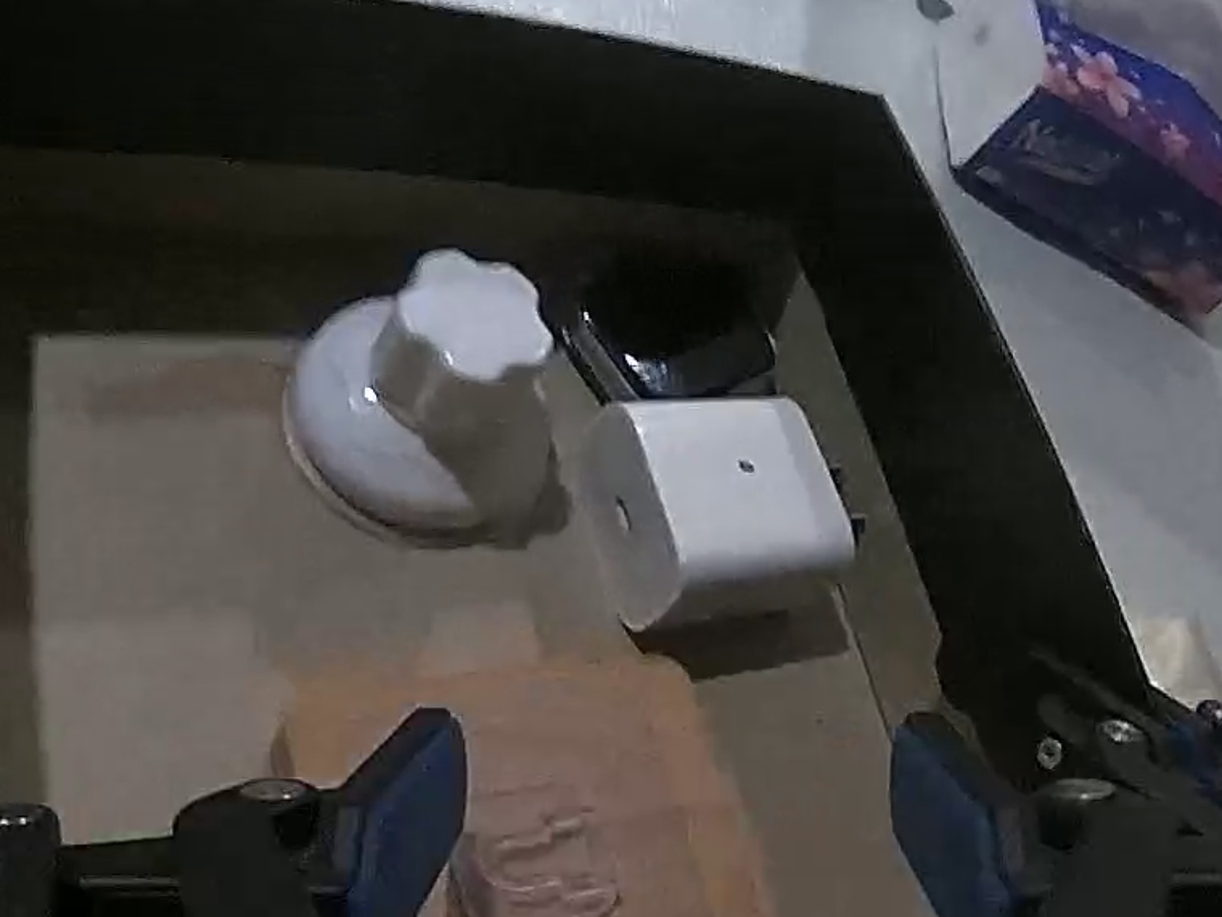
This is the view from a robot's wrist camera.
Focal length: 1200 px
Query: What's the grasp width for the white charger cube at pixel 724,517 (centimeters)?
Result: About 4.9 cm across.
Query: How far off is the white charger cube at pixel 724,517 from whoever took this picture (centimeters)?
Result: That's 22.1 cm.
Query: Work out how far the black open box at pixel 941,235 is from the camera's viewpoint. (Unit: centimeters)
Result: I'd estimate 23.5 cm.
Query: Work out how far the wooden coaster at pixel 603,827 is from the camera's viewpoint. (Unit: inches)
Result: Its depth is about 7.4 in.
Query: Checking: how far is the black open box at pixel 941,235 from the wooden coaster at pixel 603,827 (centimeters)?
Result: It's about 13.1 cm.
